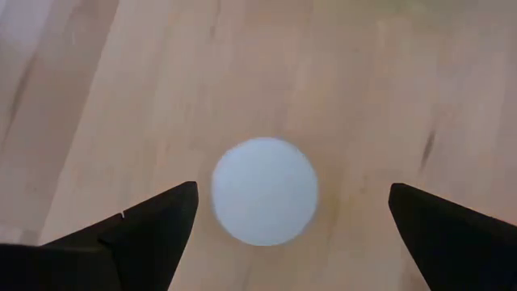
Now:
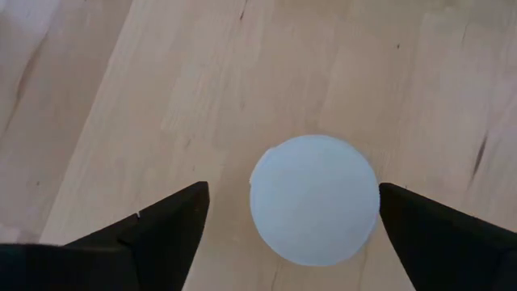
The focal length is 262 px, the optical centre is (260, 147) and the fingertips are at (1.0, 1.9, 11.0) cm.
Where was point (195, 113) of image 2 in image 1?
[173, 119]
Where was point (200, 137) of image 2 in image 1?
[178, 141]
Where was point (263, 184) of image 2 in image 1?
[221, 182]
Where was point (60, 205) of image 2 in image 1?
[56, 207]
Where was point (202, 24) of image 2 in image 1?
[179, 35]
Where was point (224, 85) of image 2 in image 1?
[199, 92]
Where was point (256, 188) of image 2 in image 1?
[217, 186]
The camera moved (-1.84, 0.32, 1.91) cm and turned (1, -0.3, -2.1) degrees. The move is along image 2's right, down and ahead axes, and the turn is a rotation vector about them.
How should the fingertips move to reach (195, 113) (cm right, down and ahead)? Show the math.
Match in image 1: (173, 119)
Lens distortion: small
Without the rotation = (173, 119) rotated by (-1, 0.3, 2.1) degrees = (176, 121)
Disparity in x = 176 − 195 = -19 px
Pixels from centre = 176 − 260 = -84 px
Depth = (focal length × move right − pixels from centre × move ahead) / disparity = (262 × (-1.84) − (-84) × 1.91) / (-19) = (-482.08 − (-160.44)) / (-19) = -321.64 / (-19) = 16.9 cm
Right of the camera = (x − centre x) × depth / focal length = (195 − 260) × 16.9 / 262 = -4.2 cm
Down from the camera = (y − centre y) × depth / focal length = (113 − 147) × 16.9 / 262 = -2.2 cm
From the fingertips = (right, down, depth) − fingertips = (-4.2, -2.2, 16.9) − (1.0, 1.9, 11.0) = (-5.2, -4.1, 5.9) cm
Between the fingers? no
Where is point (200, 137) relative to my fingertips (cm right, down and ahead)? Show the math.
Match in image 1: (178, 141)
Lens distortion: small
Without the rotation = (178, 141) rotated by (-1, 0.3, 2.1) degrees = (180, 143)
Disparity in x = 180 − 200 = -20 px
Pixels from centre = 180 − 260 = -80 px
Depth = (focal length × move right − pixels from centre × move ahead) / disparity = (262 × (-1.84) − (-80) × 1.91) / (-20) = (-482.08 − (-152.8)) / (-20) = -329.28 / (-20) = 16.5 cm
Right of the camera = (x − centre x) × depth / focal length = (200 − 260) × 16.5 / 262 = -3.8 cm
Down from the camera = (y − centre y) × depth / focal length = (137 − 147) × 16.5 / 262 = -0.6 cm
From the fingertips = (right, down, depth) − fingertips = (-3.8, -0.6, 16.5) − (1.0, 1.9, 11.0) = (-4.8, -2.5, 5.5) cm
Between the fingers? no
